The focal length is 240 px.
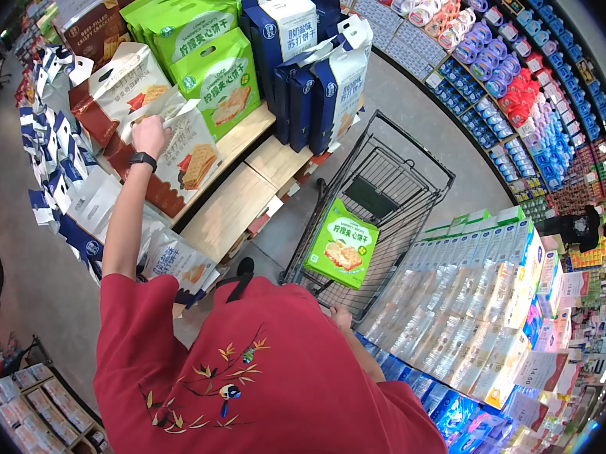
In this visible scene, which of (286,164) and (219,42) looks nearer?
(219,42)

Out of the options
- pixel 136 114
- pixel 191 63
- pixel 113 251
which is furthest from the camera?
pixel 191 63

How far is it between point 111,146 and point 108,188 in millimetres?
140

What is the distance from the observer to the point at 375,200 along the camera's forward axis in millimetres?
1164

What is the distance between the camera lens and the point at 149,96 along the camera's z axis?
504mm

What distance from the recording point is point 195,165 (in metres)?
0.68

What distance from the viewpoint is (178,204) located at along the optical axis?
27.48 inches

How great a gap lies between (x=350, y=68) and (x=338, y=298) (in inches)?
42.37

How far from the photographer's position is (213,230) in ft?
2.86

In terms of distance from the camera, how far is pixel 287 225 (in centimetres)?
173.3

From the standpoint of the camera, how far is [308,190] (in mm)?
1766

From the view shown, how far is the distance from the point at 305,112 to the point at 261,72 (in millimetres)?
219

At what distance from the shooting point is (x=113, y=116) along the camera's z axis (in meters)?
0.44

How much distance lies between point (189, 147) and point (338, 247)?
746 mm

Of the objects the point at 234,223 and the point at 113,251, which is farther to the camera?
the point at 234,223

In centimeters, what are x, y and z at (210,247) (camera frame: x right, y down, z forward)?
(-35.7, 8.1, 85.1)

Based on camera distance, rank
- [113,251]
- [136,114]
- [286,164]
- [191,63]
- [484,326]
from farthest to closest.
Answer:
1. [286,164]
2. [484,326]
3. [191,63]
4. [136,114]
5. [113,251]

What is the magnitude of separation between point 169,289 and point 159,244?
32.9 centimetres

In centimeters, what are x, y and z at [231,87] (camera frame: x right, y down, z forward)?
(-23.9, -46.9, 66.0)

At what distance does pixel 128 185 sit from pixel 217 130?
0.50 m

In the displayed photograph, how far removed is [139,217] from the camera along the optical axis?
363 mm

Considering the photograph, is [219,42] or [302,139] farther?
[302,139]

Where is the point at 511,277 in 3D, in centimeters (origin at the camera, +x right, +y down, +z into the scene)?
(86.4, 21.2, 65.9)
